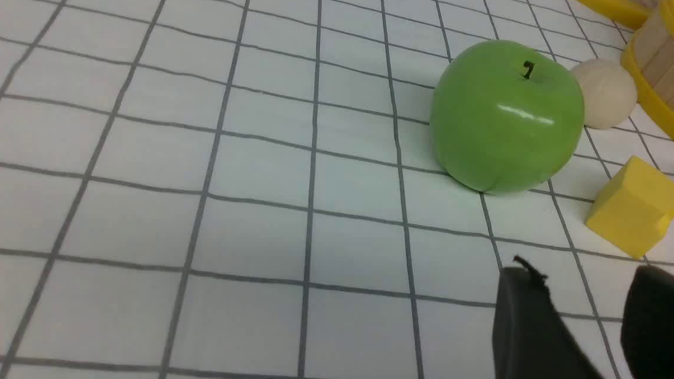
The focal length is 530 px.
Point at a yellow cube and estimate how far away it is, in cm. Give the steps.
Position in the image: (639, 203)
Endpoints: (612, 242), (660, 172)
Apparent size = √((660 − 612)² + (242 − 172)²) = 85 px
True size ≈ 4.6 cm
Depth = focal length × true size / apparent size = 530 × 4.6 / 85 = 28.7 cm
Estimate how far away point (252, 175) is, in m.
0.25
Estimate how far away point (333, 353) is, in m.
0.21
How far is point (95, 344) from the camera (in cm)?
18.3
